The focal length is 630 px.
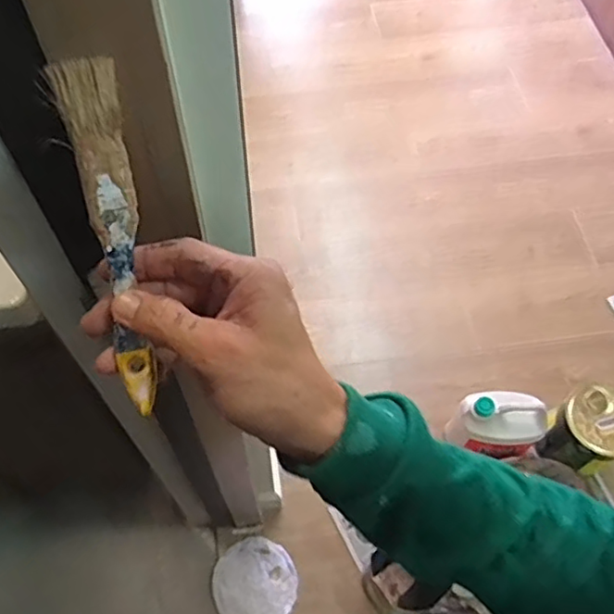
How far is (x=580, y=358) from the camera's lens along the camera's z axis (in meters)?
1.702

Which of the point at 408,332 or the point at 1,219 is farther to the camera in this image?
the point at 408,332

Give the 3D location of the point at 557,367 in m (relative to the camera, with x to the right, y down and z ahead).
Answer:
(0.661, 0.159, 1.700)

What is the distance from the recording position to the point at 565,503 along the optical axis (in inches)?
13.66

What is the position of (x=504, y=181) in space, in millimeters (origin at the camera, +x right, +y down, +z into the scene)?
(628, -403, 2047)

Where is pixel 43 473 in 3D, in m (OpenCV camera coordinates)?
(-0.614, 0.388, 1.434)

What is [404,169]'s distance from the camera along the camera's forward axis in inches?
84.14

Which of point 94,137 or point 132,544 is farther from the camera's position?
point 132,544

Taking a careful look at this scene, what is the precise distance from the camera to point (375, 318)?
175.1cm

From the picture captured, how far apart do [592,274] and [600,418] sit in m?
0.670

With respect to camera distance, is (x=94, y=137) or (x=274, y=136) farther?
(x=274, y=136)

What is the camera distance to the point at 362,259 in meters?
1.816

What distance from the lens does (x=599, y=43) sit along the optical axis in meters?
2.324

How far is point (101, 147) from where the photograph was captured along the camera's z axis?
11.94 inches

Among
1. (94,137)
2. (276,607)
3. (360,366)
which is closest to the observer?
(94,137)

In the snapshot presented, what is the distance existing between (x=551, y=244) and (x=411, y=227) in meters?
0.430

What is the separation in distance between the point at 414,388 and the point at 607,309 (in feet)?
1.870

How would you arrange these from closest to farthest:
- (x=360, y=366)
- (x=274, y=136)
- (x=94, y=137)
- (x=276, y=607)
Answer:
(x=94, y=137), (x=276, y=607), (x=360, y=366), (x=274, y=136)

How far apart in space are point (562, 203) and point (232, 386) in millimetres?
1963

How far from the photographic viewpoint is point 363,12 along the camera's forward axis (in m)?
2.509

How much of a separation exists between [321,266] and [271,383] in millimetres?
1478

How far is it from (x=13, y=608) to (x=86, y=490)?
11.36 inches

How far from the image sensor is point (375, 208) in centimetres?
202.0
